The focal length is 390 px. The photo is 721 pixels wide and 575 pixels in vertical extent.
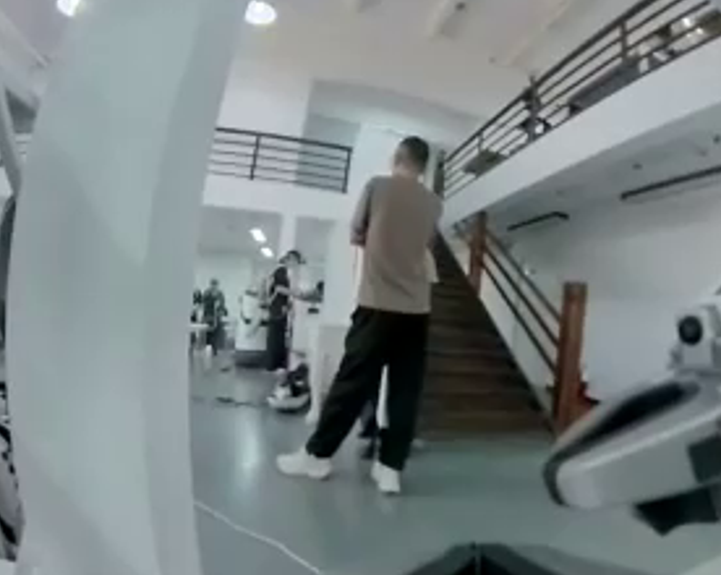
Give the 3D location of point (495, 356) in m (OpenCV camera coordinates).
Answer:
(1.219, 0.622, 3.408)

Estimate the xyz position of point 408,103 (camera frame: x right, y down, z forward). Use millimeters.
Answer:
(634, -2783, 5800)

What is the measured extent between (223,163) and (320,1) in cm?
260.8

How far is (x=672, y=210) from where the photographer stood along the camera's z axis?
2830 mm

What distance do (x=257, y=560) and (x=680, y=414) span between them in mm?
1437

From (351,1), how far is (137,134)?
584.8cm

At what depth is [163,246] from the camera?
1.878 ft

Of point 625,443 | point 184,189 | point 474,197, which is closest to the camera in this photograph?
point 625,443

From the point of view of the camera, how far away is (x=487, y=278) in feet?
14.459

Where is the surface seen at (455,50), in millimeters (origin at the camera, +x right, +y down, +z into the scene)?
(1276, -3641, 5591)

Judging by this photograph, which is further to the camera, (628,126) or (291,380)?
(291,380)

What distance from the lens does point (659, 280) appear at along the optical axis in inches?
114.42

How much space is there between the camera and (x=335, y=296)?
4.239 meters

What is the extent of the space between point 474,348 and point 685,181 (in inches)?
92.45

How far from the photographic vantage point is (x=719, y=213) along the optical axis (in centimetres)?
241.0

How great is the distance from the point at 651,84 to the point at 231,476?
3545 mm

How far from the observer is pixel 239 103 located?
5.462 m

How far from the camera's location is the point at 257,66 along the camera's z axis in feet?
17.808

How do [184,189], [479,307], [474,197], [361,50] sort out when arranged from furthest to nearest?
[361,50] > [474,197] > [479,307] > [184,189]

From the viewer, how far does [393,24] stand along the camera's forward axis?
5.433m

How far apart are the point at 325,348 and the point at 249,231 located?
10.826 feet

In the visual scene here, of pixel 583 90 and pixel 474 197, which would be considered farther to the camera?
pixel 474 197
